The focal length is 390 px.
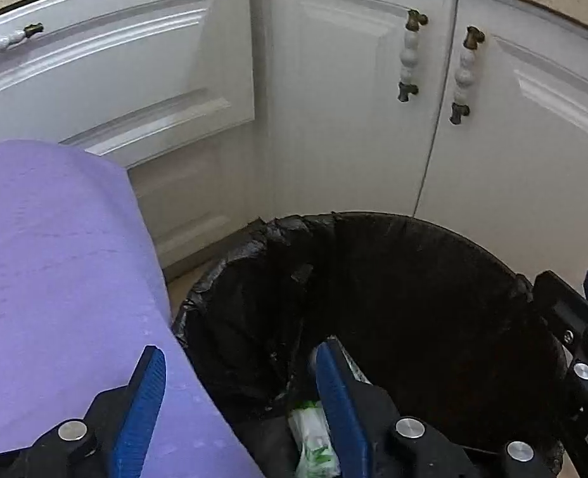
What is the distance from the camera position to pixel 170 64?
0.533m

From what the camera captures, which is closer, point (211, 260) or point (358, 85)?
point (358, 85)

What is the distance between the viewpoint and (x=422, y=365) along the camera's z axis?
32.7 cm

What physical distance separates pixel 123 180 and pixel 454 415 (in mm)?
367

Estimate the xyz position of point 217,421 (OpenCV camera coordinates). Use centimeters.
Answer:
(-2.5, 6.4, 12.4)

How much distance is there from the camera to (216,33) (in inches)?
21.72

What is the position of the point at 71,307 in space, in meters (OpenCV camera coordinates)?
(-0.095, 0.029, 0.147)

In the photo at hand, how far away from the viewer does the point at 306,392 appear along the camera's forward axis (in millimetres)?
336

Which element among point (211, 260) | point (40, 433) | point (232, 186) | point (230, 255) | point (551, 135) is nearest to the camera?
point (40, 433)

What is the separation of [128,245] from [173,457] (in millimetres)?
114

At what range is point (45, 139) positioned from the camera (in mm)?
460

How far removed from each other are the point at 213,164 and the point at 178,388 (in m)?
0.681

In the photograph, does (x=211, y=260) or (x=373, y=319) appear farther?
(x=211, y=260)

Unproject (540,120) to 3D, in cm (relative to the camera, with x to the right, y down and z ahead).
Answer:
(26.5, -12.6, 33.8)

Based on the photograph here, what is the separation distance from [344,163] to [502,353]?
1.377 feet

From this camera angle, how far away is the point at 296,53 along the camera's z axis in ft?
1.907

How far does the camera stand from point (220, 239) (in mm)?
915

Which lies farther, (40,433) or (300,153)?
(300,153)

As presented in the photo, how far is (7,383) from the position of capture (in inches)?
4.60

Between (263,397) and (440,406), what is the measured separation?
0.160 metres

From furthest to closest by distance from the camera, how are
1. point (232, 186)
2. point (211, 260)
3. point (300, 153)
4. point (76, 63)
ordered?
point (211, 260) → point (232, 186) → point (300, 153) → point (76, 63)

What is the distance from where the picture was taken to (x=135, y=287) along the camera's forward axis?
16.0 cm

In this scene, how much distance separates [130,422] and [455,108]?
43.1 centimetres
